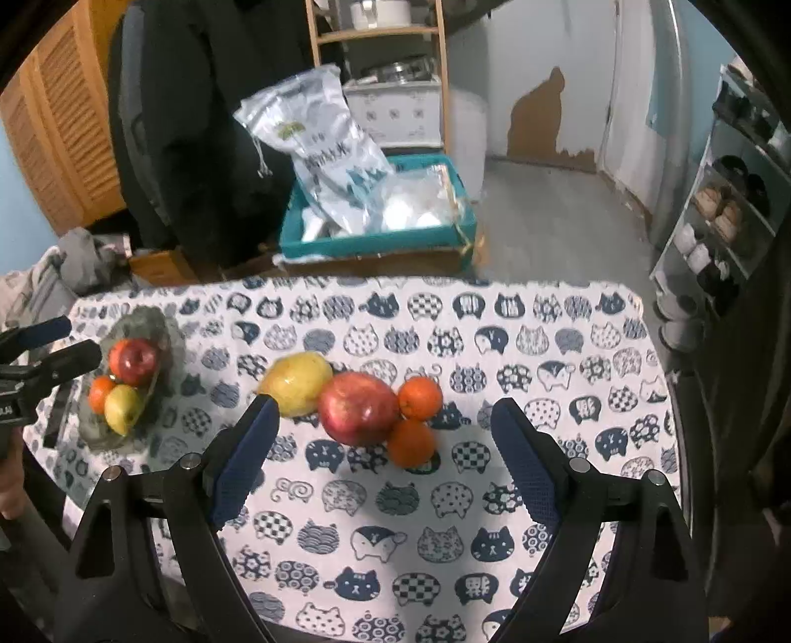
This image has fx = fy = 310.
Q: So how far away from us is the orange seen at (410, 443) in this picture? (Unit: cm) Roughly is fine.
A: 25 cm
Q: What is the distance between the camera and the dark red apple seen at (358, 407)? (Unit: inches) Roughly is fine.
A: 10 in
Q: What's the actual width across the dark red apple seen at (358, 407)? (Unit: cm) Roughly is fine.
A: 7 cm
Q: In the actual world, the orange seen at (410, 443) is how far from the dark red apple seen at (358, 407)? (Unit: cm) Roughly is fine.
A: 6 cm
